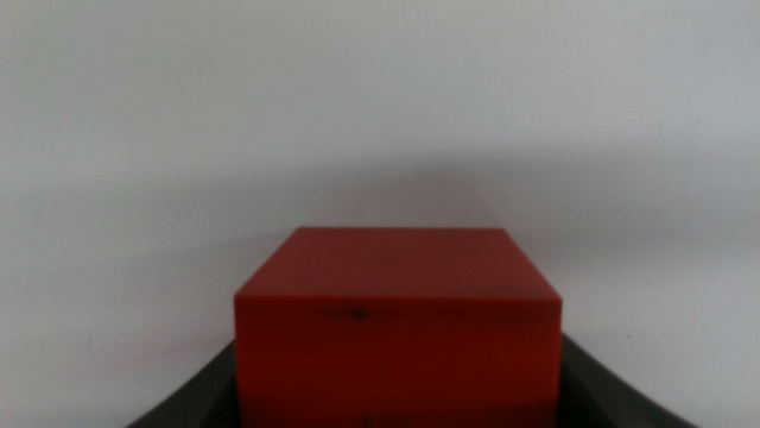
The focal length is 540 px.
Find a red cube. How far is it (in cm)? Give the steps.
Location: (397, 320)
Opposite edges: (236, 328), (559, 328)
Size in the image = 559 − 236 = 323 px
Real size ≈ 5.3 cm
Depth = focal length × real size / size in the image = 540 × 5.3 / 323 = 8.9 cm
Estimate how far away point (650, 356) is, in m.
0.136
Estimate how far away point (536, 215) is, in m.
0.130
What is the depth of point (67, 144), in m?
0.132
